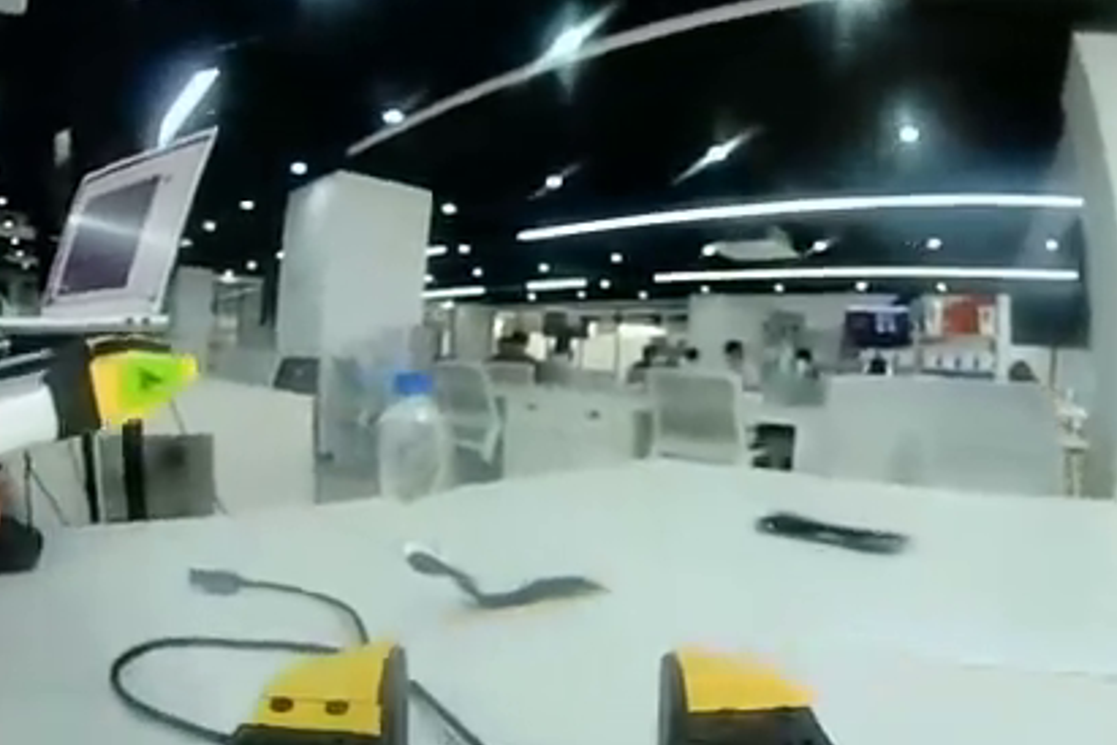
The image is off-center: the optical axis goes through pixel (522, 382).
Question: Along the camera axes (x right, y up, z forward), how far is the laptop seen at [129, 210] from the camera in each direction? Give signed values in mm.
Answer: (-559, 220, 589)

Question: how far is the bottle from the camera along each axis (x right, y up, z forward)? give three numbers in mm.
Answer: (-104, -45, 428)

